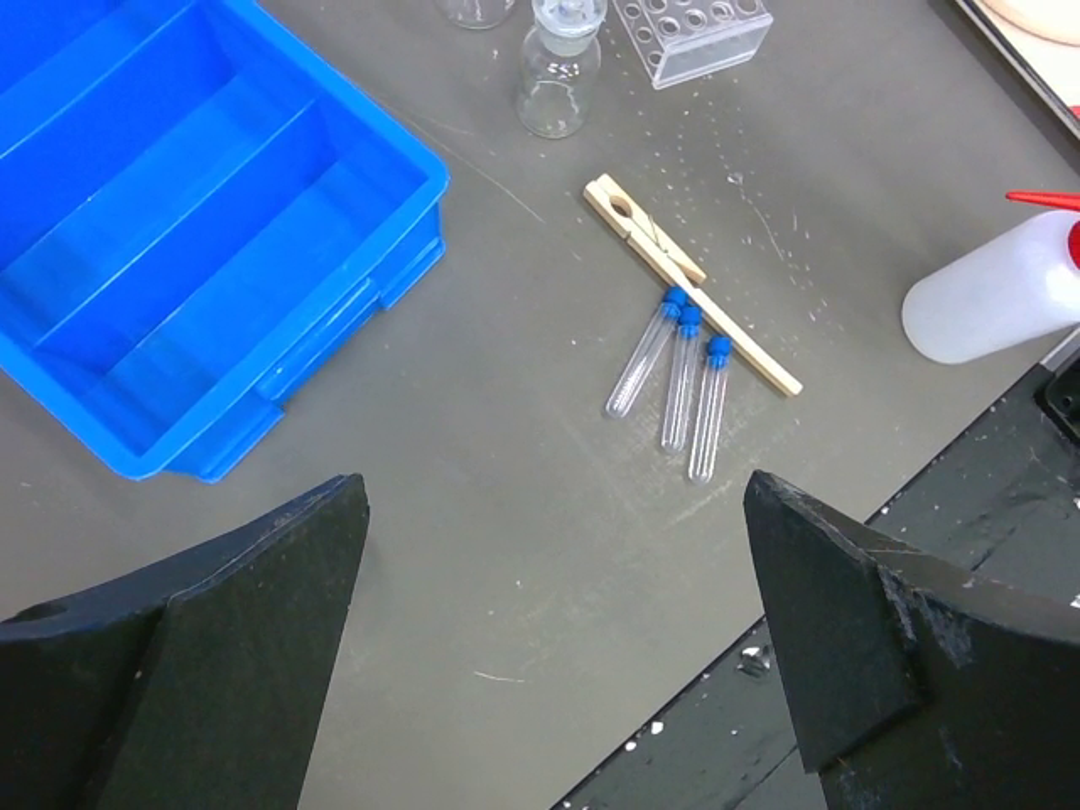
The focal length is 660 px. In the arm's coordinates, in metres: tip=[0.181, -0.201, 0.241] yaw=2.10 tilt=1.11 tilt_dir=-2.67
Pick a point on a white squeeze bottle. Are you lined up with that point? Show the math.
White squeeze bottle: at (1009, 294)
Where the gripper would land if it went straight down: (509, 534)
Error right in the picture ~ 0.254 m
Error up in the picture ~ 0.121 m
Picture right, in the arm's axes = (cos(yaw), sin(yaw)) = (cos(2.10), sin(2.10)) = (-0.505, 0.863)
Picture up, in the arm's axes = (-sin(yaw), cos(yaw)) = (-0.863, -0.505)
Move = error right * picture right + error up * picture up = 0.254 * (-0.505, 0.863) + 0.121 * (-0.863, -0.505) = (-0.233, 0.158) m
Target = tip + move = (0.181, -0.201) + (-0.233, 0.158) = (-0.052, -0.043) m
Distance to move = sqrt((-0.233)**2 + 0.158**2) = 0.282 m
Lined up (within 0.02 m)? 0.282 >= 0.02, so no
